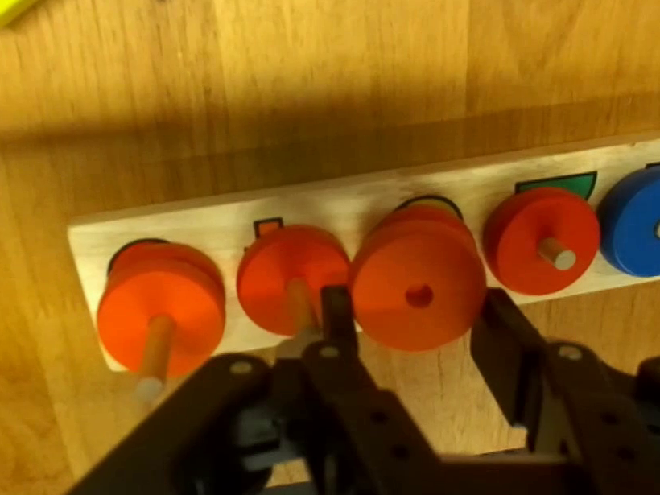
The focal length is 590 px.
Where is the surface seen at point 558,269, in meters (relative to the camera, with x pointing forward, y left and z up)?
(0.188, -0.071, -0.007)

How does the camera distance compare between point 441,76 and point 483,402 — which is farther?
point 483,402

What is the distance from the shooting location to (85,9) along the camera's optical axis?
163 mm

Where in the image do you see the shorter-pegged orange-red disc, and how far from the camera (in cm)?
(523, 233), 18.0 cm

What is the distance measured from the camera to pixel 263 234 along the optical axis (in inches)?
7.05

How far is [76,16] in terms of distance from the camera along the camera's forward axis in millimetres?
163

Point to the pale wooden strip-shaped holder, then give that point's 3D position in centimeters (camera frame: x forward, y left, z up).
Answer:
[475,189], at (18.4, -4.5, 1.8)

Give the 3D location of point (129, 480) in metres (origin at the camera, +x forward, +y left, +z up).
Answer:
(0.087, 0.030, -0.035)

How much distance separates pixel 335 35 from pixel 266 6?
0.072 feet

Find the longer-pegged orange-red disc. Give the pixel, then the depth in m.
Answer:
[282, 273], 0.176 m

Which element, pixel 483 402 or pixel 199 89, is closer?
pixel 199 89

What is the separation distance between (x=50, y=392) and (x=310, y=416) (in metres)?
0.13

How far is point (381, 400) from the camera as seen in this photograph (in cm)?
10.2

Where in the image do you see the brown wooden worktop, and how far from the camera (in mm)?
(314, 43), 176 mm

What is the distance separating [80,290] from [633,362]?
215 millimetres

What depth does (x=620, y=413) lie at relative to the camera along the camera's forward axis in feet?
0.33

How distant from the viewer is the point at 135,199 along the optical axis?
0.18 m

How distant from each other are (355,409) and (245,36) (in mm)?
119

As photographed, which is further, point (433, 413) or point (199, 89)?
point (433, 413)

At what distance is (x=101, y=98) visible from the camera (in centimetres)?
17.2

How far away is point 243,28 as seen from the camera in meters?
0.17
